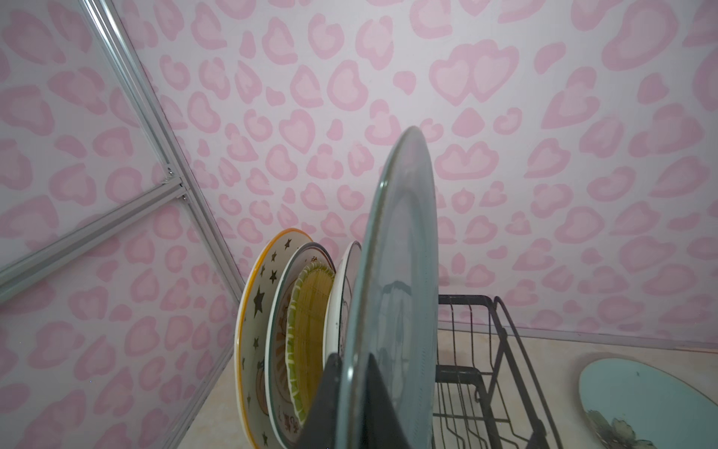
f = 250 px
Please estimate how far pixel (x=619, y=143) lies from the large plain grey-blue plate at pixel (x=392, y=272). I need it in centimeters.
47.9cm.

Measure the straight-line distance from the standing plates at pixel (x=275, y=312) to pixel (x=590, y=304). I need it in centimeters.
64.4cm.

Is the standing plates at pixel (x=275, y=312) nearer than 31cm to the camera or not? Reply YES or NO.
YES.

